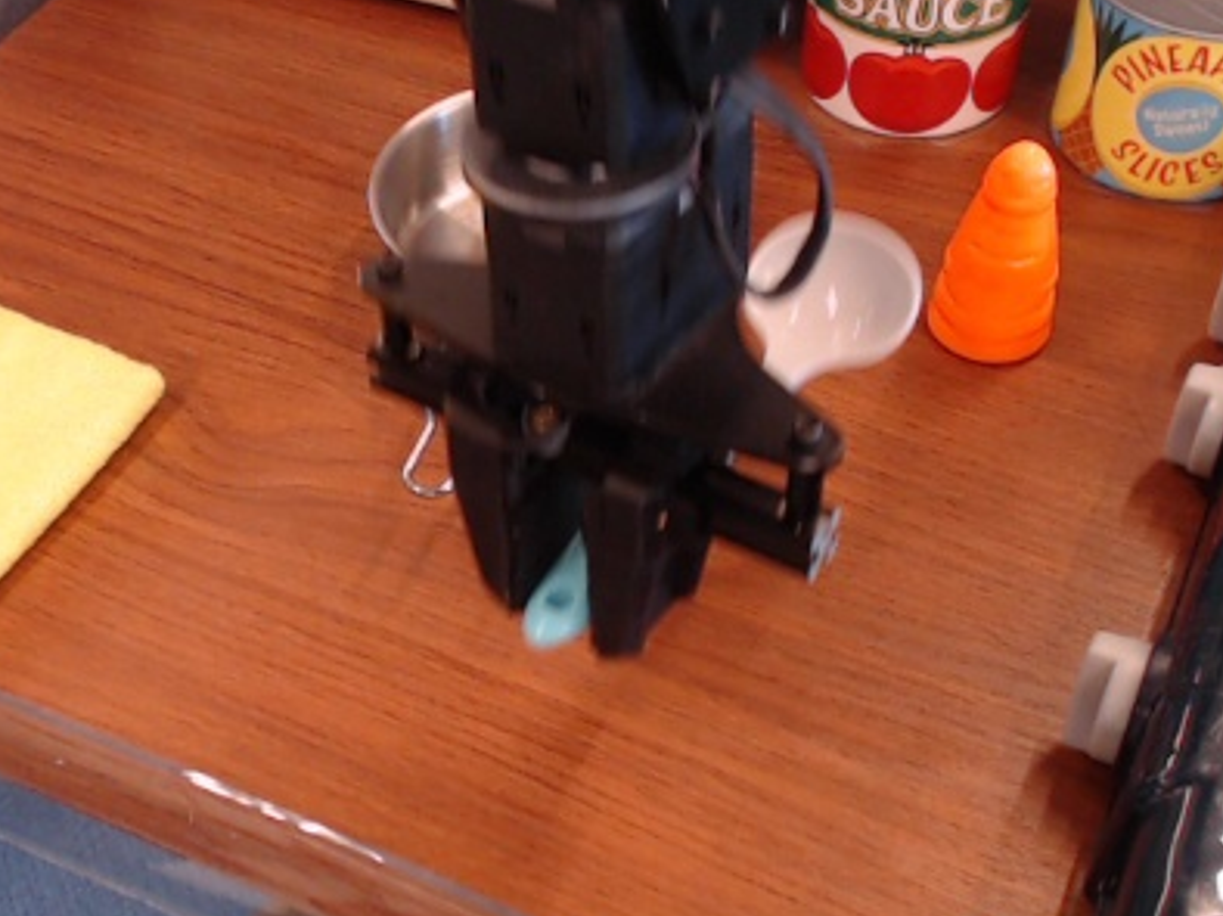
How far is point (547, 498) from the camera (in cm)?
38.1
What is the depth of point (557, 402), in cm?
33.5
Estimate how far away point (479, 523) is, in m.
0.37
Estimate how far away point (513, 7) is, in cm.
28.9
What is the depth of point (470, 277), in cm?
36.0
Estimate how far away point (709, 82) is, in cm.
29.6
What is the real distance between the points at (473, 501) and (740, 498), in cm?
5.7
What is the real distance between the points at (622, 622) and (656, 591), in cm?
1.4
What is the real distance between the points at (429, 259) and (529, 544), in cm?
6.2
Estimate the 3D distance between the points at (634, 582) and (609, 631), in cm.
2.0
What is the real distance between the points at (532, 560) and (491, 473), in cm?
3.3
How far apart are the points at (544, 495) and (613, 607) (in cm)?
3.0
